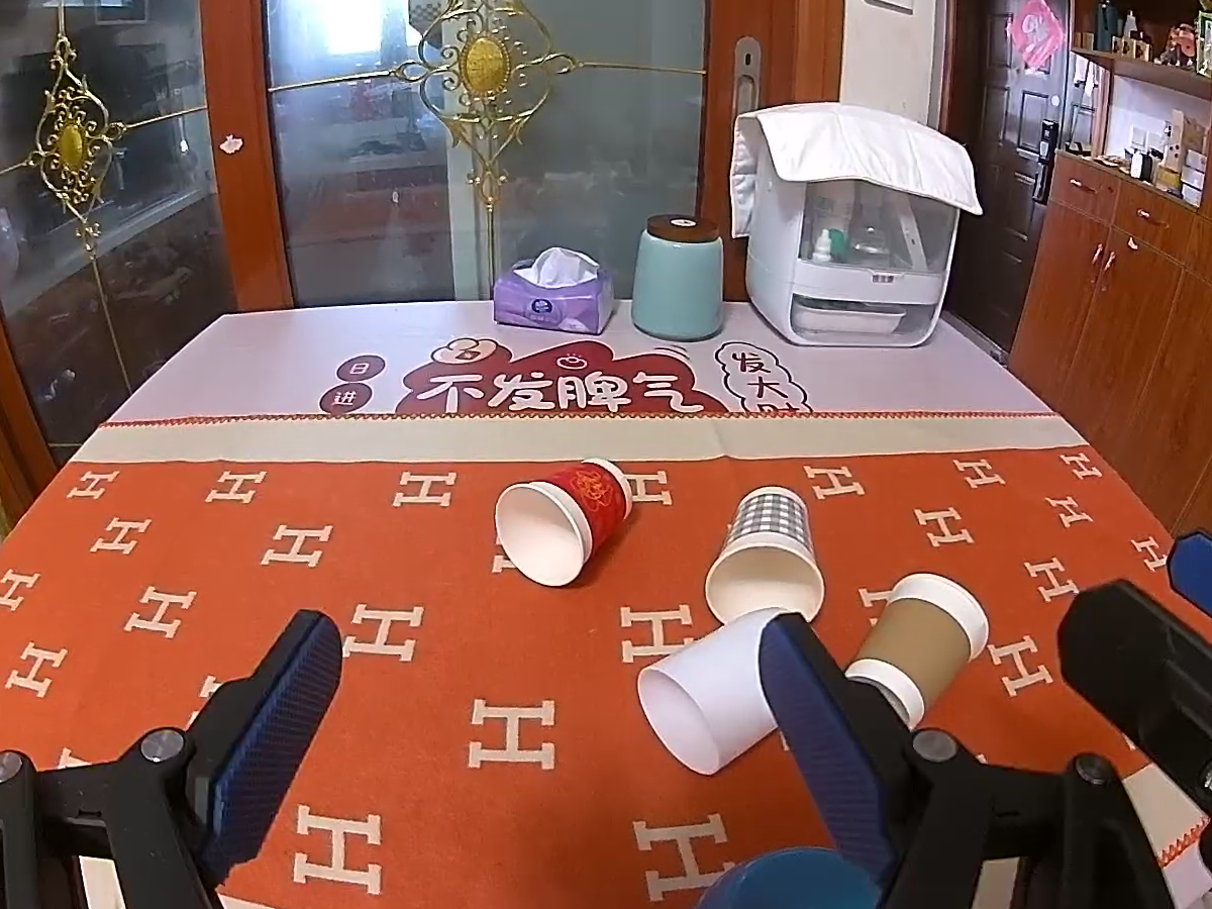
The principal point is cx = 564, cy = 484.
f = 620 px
Operator: how far is the white lid from the camera along each axis (x right, y down, z forward)? give three numbers in centimetres.
Robot: [23.5, 9.8, 30.4]
Operator: How many centimetres is the teal canister from the camera along each axis? The axes are x right, y down, z forward; give signed x, y, z.
Robot: [14.8, -19.5, 71.7]
